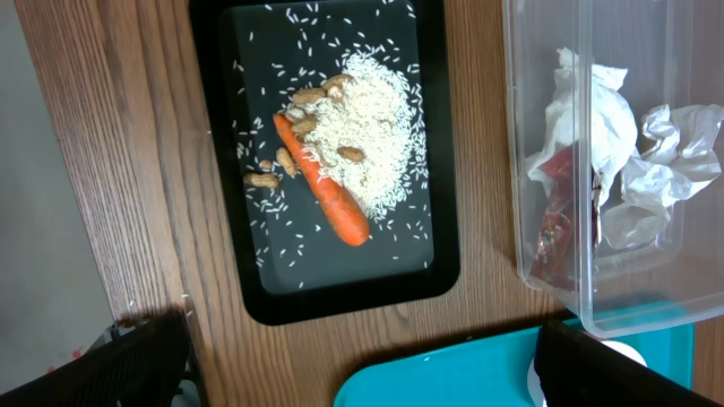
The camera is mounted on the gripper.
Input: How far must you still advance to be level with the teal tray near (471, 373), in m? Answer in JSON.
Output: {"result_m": 0.201}
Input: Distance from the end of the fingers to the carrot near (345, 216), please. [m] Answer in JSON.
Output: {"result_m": 0.219}
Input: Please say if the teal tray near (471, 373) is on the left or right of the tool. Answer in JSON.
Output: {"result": "right"}
